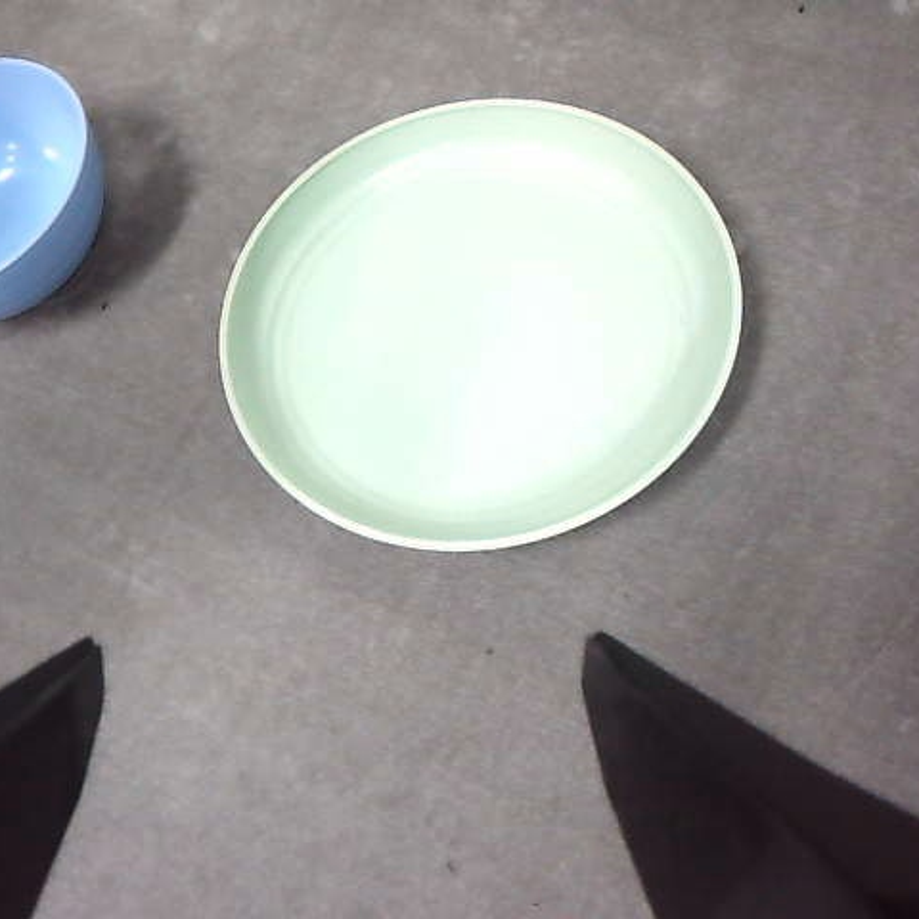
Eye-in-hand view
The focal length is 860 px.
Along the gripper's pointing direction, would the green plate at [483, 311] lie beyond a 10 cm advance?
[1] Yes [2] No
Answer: 1
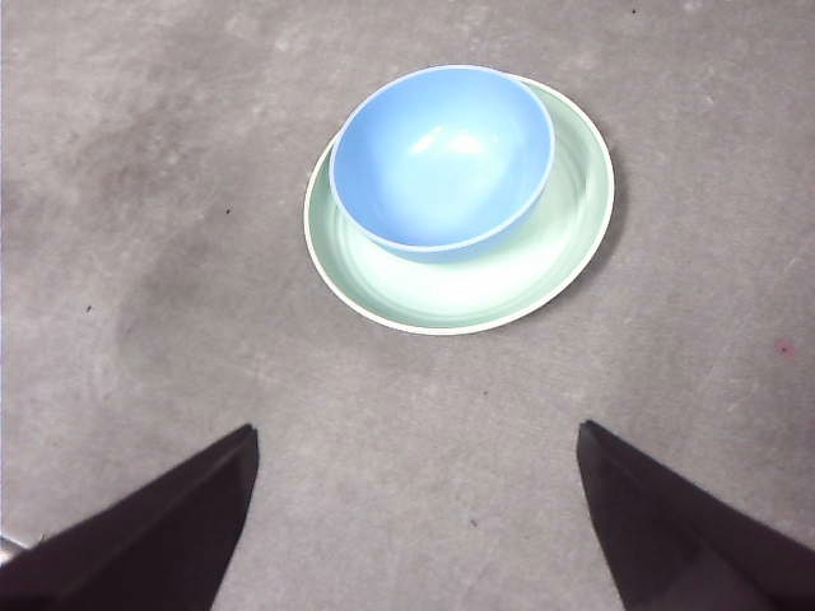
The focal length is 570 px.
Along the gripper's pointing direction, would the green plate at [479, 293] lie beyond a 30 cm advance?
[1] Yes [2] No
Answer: 2
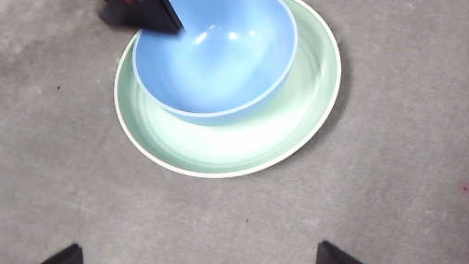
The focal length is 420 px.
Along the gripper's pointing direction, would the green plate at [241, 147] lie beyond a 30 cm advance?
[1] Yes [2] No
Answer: 2
